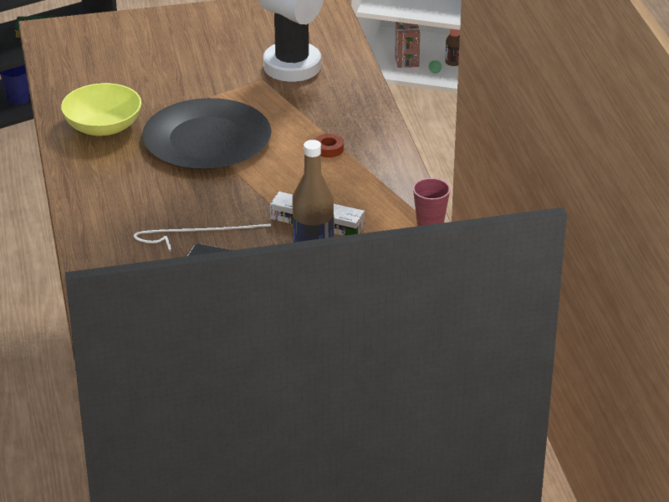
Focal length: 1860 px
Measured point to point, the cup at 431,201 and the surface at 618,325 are 0.46m apart.
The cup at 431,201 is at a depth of 3.55m.
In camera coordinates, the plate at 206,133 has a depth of 3.89m.
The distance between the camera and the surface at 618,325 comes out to 3.66m.
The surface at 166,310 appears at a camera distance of 2.86m.
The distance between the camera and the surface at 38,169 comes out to 5.15m.
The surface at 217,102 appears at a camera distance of 3.97m.
